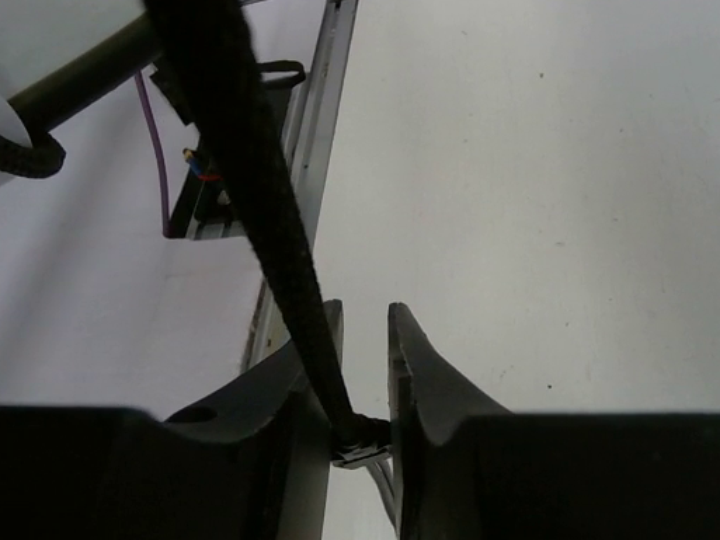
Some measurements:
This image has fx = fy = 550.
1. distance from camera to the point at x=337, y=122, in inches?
22.3 in.
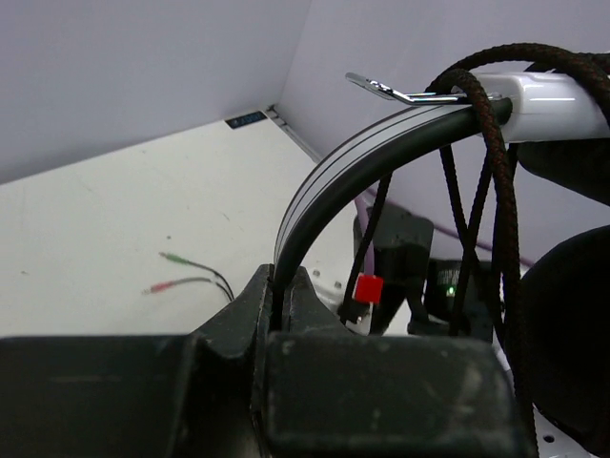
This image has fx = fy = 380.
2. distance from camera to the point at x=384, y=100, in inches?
29.8 in.
